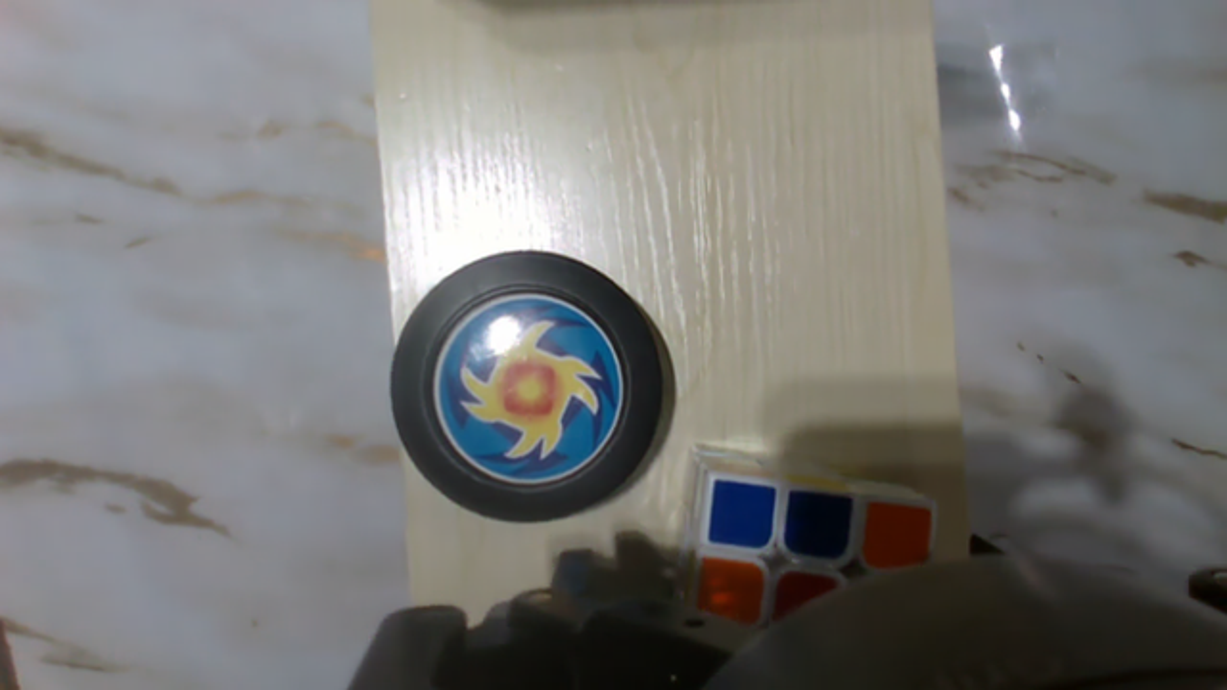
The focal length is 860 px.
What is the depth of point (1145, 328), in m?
0.398
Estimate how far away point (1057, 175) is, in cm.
39.8
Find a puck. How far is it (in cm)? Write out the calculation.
Pixel: (526, 363)
Edge pixels: (392, 386), (664, 386)
Span in the image = 664 - 392 = 272 px
Physical span ≈ 7.3 cm
Distance = focal length · physical span / span in the image = 860 · 7.3 / 272 = 23.1 cm
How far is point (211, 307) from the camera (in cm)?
38.9
